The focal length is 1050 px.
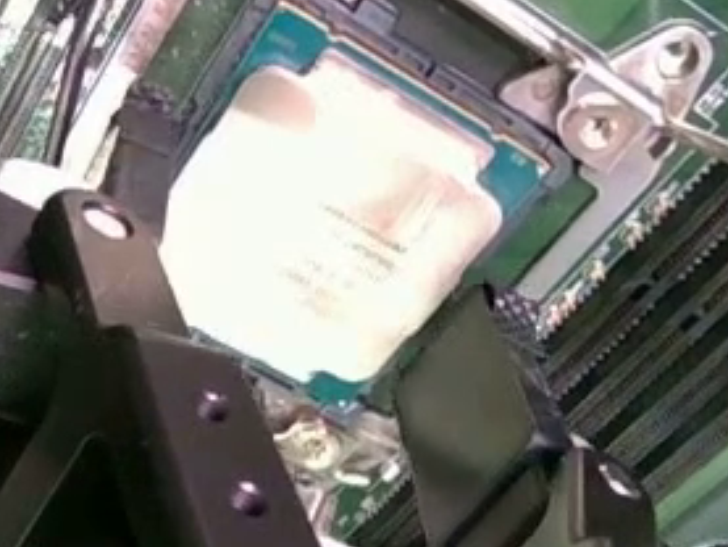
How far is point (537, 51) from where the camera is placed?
0.145 m

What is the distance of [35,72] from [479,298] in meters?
0.069

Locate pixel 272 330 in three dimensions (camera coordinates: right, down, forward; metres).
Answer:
(-0.014, 0.009, 0.162)

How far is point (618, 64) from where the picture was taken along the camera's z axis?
0.149 m

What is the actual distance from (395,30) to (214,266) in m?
0.043

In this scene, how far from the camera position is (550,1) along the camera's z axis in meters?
0.145

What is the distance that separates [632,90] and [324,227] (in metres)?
0.045

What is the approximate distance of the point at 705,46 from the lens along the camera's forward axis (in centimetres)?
14.9

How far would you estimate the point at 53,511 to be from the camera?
3.43 inches

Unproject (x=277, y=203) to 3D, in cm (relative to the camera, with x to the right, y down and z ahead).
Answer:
(-1.3, -1.0, 14.9)

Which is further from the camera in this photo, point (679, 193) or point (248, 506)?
point (679, 193)

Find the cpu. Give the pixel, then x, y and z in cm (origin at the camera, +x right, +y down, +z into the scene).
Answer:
[350,222], at (-0.2, -0.7, 15.1)

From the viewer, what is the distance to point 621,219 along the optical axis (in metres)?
0.162

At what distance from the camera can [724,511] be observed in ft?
0.625

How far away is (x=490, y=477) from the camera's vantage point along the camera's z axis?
0.405 feet

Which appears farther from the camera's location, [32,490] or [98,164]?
[98,164]

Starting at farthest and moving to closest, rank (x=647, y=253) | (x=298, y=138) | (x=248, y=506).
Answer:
1. (x=647, y=253)
2. (x=298, y=138)
3. (x=248, y=506)
